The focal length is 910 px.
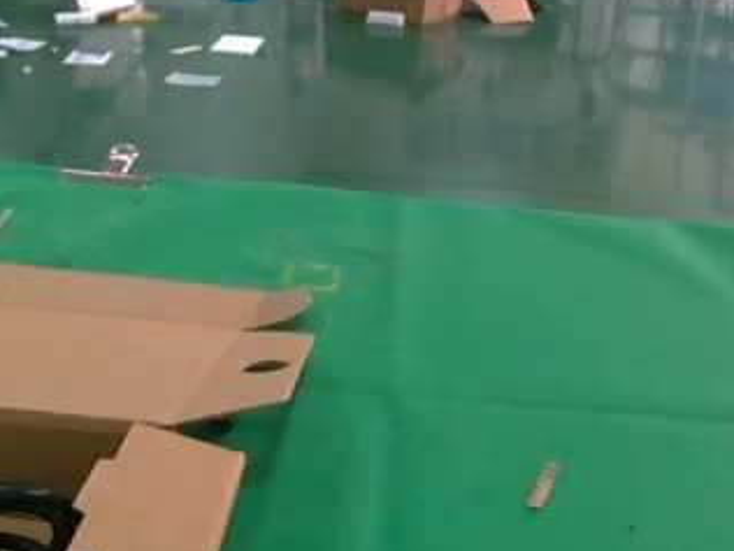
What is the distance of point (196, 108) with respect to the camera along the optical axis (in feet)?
10.24

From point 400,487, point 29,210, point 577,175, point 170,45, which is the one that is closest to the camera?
point 400,487

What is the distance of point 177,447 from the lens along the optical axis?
0.38 metres

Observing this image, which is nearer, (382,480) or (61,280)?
(382,480)

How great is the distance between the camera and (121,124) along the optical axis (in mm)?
2931

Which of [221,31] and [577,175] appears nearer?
[577,175]

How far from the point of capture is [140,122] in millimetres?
2964

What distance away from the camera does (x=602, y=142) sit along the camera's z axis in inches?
124.50

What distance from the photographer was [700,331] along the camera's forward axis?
0.60 m

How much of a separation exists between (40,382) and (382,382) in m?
0.19

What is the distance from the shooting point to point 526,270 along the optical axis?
0.66 meters

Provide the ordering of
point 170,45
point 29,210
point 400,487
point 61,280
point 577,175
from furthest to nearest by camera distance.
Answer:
point 170,45
point 577,175
point 29,210
point 61,280
point 400,487

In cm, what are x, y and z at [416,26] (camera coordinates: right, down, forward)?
(23.5, -117.0, 420.1)

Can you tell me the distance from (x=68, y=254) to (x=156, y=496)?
325 millimetres

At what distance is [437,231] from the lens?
2.336ft

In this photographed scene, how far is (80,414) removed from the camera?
0.40m

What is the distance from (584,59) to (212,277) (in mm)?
3647

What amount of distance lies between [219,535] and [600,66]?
3.87 meters

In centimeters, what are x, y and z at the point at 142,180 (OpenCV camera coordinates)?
(-18.6, -8.0, 75.6)

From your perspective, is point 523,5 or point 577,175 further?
point 523,5

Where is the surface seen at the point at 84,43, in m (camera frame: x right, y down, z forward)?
(-1.149, -0.947, 3.644)

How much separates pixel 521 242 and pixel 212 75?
2899 millimetres

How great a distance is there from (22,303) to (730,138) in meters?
3.17
